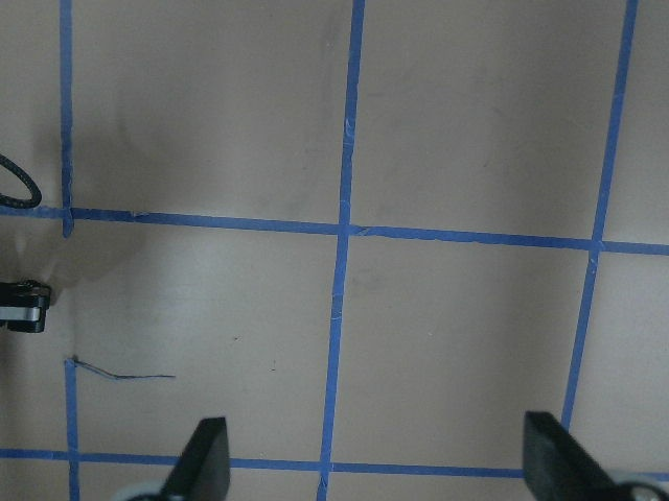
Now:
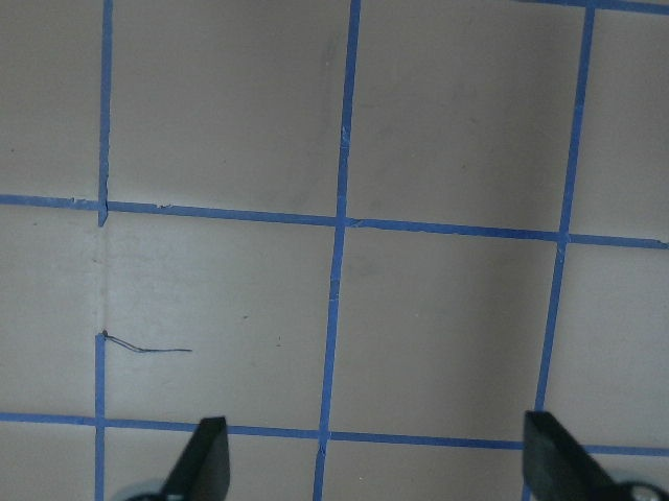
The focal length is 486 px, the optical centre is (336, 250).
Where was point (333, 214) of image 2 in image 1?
[336, 221]
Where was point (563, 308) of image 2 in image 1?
[595, 324]
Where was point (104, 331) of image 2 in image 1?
[73, 356]
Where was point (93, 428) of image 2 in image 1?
[66, 463]
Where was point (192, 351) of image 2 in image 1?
[176, 377]
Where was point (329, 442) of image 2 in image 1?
[332, 474]
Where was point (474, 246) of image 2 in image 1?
[495, 256]
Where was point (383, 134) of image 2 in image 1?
[392, 128]
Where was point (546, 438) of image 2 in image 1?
on the gripper
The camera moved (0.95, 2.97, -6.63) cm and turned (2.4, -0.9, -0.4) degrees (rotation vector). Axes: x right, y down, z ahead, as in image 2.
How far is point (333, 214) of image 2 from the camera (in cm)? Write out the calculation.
Match in image 1: (336, 221)
Lens distortion: small
Without the rotation = (336, 221) rotated by (-2.4, 0.9, 0.4) degrees = (344, 241)
Shift in y = 241 - 214 = 27 px
Pixels from centre = 241 - 250 = -9 px
Depth = (focal length * move down - pixels from centre * move ahead) / shift = (486 * 2.97 - (-9) * (-6.63)) / 27 = (1443.42 - 59.67) / 27 = 1383.75 / 27 = 51.2 cm
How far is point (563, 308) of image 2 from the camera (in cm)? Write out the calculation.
Match in image 1: (595, 324)
Lens distortion: small
Without the rotation = (595, 324) rotated by (-2.4, 0.9, 0.4) degrees = (606, 348)
Shift in x = 606 - 563 = 43 px
Pixels from centre = 606 - 336 = 270 px
Depth = (focal length * move right - pixels from centre * move ahead) / shift = (486 * 0.95 - 270 * (-6.63)) / 43 = (461.7 - (-1790.1)) / 43 = 2251.8 / 43 = 52.4 cm
